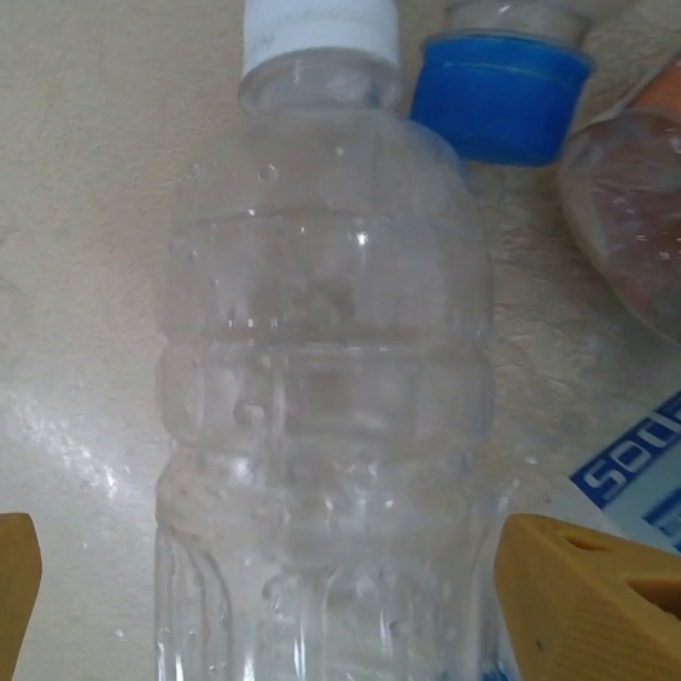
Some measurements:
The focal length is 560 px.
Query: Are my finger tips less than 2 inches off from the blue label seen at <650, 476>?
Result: no
